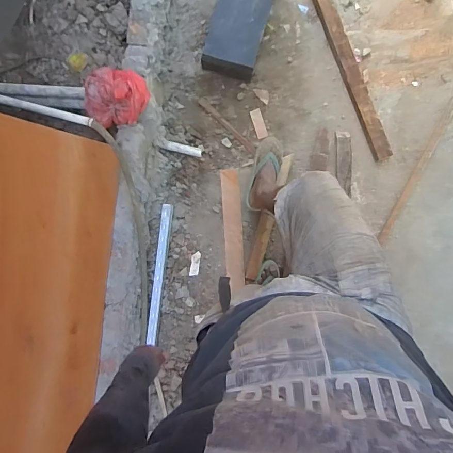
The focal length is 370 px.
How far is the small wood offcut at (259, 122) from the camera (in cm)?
146.2
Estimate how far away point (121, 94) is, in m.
1.073
